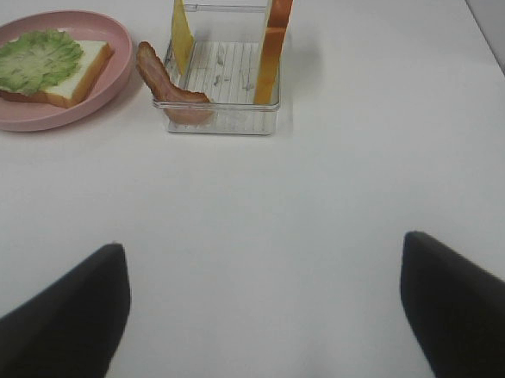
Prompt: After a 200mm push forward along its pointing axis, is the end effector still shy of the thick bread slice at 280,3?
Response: yes

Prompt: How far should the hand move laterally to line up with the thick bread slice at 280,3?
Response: 29mm right.

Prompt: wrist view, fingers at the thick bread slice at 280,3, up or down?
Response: Should be up.

